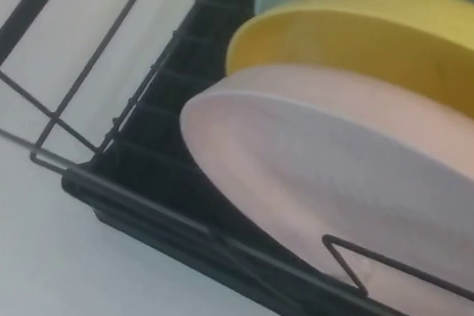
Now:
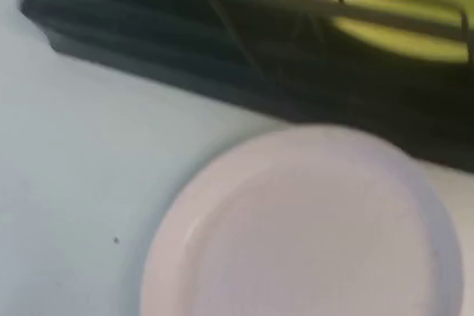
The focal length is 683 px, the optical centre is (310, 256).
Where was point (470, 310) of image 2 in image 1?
out of view
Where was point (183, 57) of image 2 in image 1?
[210, 254]
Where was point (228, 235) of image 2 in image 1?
out of view
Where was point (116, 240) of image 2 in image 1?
out of view
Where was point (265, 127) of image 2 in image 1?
out of view
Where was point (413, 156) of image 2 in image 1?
out of view
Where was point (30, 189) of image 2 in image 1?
out of view
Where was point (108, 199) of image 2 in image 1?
out of view
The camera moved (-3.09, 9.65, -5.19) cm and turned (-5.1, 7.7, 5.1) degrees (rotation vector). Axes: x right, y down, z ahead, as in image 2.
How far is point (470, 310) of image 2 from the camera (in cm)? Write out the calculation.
Same point in image 1: out of view, so can't triangulate
Depth by eye ≈ 37.2 cm
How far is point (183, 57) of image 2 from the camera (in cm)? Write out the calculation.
Same point in image 1: (210, 254)
Lens distortion: small
Corrected for the turn = (210, 254) rotated by (5.1, -7.7, -5.1) degrees = (111, 205)
Disparity in y = 205 − 57 = 148 px
Pixels from centre = 205 − 256 = -51 px
Depth = (focal length × move down − pixels from centre × move ahead) ÷ disparity = (683 × 9.65 − (-51) × (-5.19)) ÷ 148 = (6590.95 − 264.69) ÷ 148 = 6326.26 ÷ 148 = 42.7 cm
